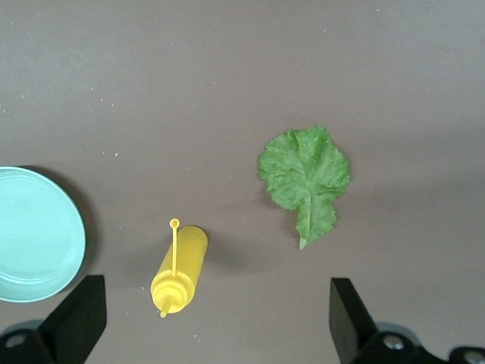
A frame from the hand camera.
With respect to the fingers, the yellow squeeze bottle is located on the left.
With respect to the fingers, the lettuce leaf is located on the right.
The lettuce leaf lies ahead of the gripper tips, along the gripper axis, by 13.9 inches.
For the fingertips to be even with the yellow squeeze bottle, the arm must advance 9.0 inches.
